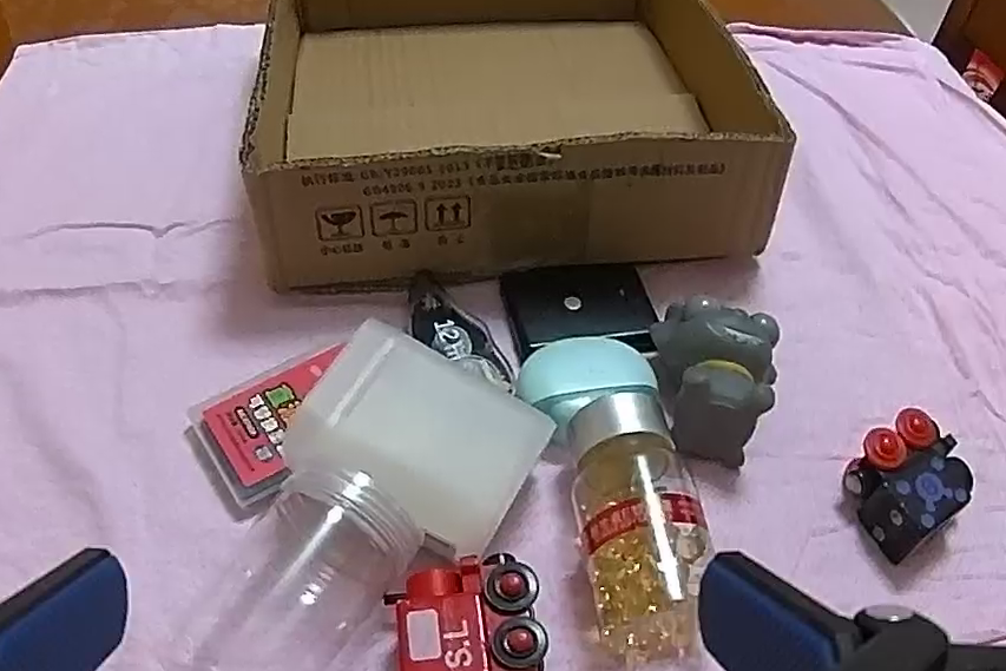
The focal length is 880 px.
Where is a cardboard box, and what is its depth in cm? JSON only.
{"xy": [460, 109], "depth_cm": 49.9}
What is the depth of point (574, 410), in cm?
35.0
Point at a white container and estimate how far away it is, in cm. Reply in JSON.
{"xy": [395, 412], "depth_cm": 31.3}
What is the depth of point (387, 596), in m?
0.309
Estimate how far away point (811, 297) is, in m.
0.412
